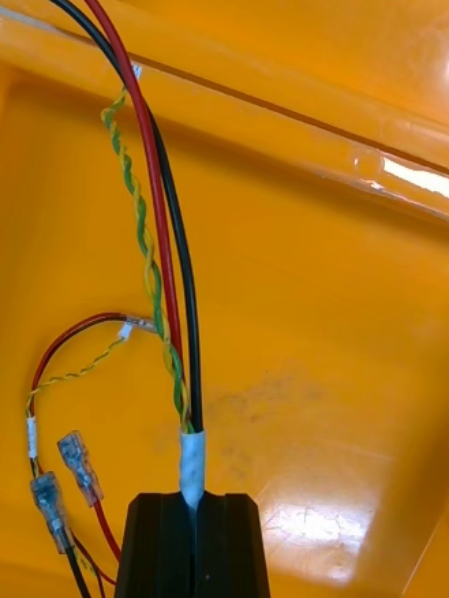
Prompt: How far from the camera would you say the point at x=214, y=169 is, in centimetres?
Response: 25.8 centimetres.

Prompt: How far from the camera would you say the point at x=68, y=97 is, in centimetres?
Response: 23.7 centimetres.

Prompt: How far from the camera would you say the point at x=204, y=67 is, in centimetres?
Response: 18.4 centimetres.

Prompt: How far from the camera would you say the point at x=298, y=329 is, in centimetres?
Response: 29.0 centimetres.

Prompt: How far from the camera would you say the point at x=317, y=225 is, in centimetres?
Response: 27.2 centimetres.

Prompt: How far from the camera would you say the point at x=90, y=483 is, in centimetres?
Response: 30.3 centimetres.

